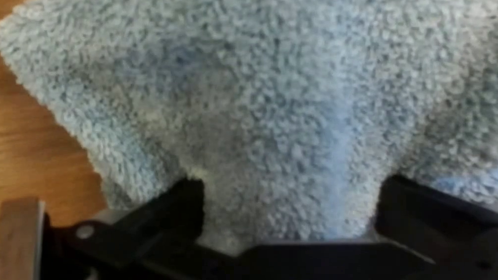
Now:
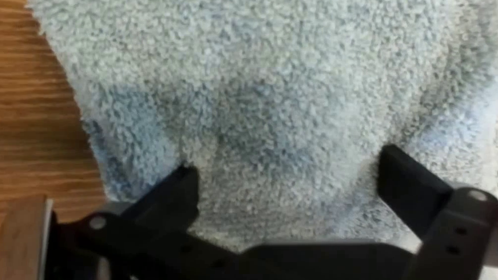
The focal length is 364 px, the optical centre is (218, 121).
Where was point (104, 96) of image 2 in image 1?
moved
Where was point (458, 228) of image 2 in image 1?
on the gripper
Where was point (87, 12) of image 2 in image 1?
moved
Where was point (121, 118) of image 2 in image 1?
moved
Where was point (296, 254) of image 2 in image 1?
on the gripper
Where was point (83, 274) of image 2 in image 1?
on the gripper
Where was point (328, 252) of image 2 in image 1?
on the gripper
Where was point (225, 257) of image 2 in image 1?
on the gripper
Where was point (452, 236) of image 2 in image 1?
on the gripper
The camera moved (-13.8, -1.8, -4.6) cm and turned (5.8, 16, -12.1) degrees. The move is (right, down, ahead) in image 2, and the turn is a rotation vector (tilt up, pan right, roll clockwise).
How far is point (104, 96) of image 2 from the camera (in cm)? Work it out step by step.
In image 1: it moved, so can't triangulate
Depth by eye ≈ 11.8 cm
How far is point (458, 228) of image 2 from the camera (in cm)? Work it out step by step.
In image 1: it moves with the camera, so can't triangulate
Depth by eye ≈ 8.7 cm
